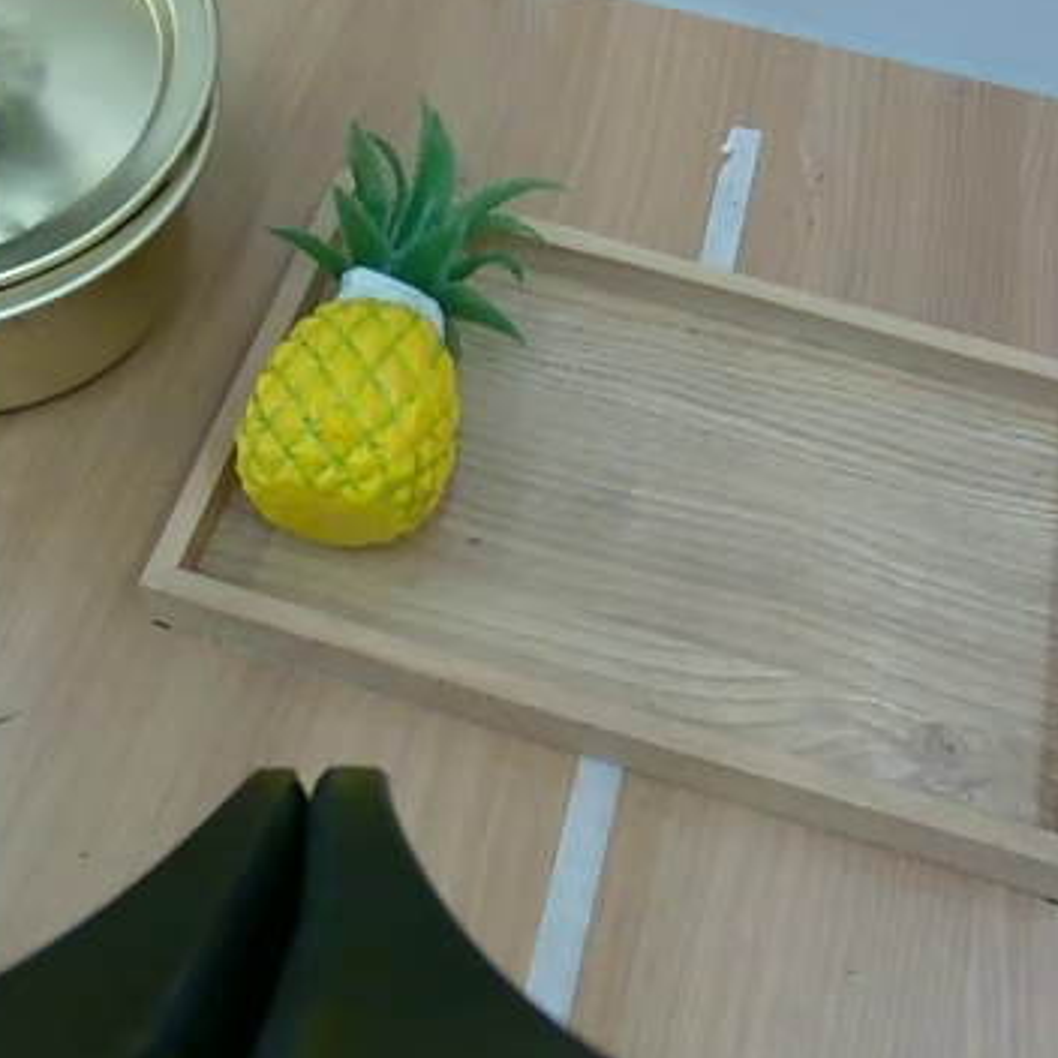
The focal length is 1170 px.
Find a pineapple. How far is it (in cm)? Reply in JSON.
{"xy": [350, 431], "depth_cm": 29.3}
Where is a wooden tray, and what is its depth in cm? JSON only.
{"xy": [770, 548], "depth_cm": 34.5}
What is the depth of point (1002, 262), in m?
0.412
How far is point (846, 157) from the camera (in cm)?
43.4
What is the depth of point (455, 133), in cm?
43.2
